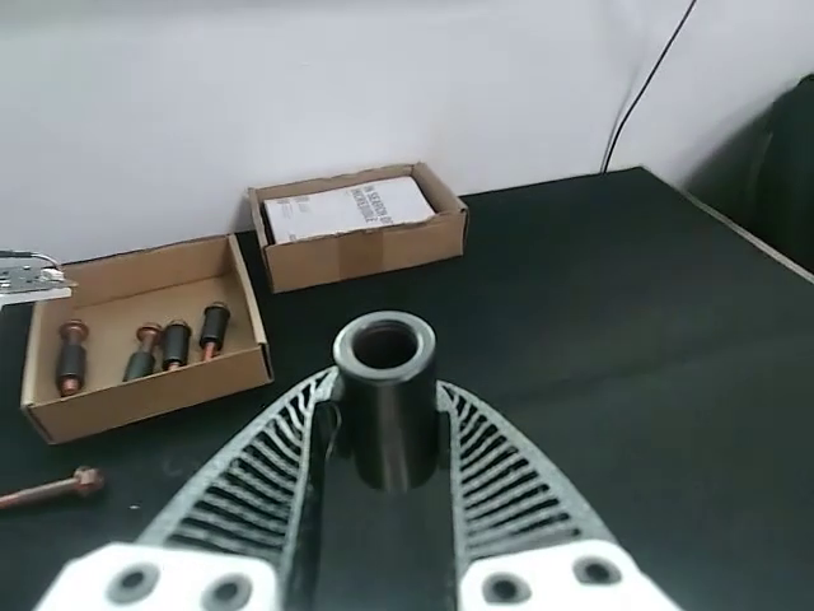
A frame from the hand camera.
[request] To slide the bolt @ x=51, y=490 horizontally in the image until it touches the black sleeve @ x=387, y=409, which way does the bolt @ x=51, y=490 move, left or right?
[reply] Right.
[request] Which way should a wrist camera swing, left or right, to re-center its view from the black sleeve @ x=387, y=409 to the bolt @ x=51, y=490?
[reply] Left.
